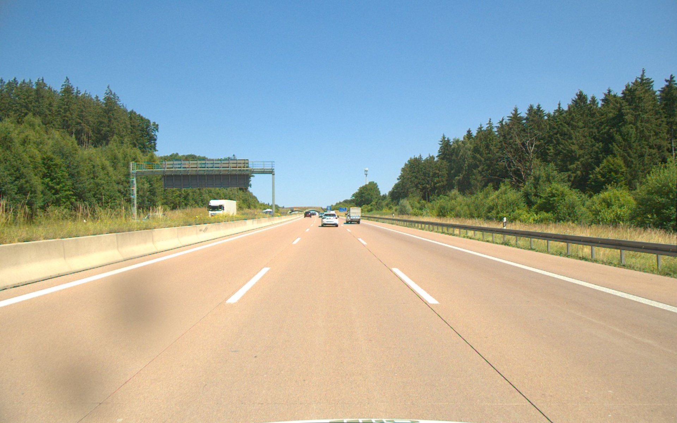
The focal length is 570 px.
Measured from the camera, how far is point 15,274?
11.5m

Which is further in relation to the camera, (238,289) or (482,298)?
(238,289)

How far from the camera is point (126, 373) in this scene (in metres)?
5.43

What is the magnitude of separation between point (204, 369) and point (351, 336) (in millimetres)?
2079

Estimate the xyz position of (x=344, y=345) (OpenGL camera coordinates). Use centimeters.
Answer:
(1, -152, -664)

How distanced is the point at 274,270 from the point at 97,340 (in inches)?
328

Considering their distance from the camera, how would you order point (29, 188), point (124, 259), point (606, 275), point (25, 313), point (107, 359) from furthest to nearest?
point (29, 188)
point (124, 259)
point (606, 275)
point (25, 313)
point (107, 359)

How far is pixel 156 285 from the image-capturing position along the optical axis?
1178 centimetres

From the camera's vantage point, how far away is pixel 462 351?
21.0 feet

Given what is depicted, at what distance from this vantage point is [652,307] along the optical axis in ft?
31.0

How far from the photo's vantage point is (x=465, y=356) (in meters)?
6.13

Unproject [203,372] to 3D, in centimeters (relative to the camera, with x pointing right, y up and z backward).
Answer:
(-136, -152, -551)

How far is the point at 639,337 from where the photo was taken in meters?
7.08

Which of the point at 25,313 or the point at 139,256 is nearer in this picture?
the point at 25,313

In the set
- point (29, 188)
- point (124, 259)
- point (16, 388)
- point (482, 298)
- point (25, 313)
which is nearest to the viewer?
point (16, 388)

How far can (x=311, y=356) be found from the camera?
239 inches

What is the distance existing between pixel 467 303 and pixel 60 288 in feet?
25.9

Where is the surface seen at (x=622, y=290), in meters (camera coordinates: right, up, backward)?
(5.55, -1.57, -11.35)

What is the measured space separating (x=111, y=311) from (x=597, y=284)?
974cm

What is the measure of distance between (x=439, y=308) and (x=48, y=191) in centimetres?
8085

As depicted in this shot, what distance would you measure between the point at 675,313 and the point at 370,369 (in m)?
5.82

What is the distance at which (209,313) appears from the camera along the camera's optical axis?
8.54 m

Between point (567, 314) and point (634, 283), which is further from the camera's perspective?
point (634, 283)
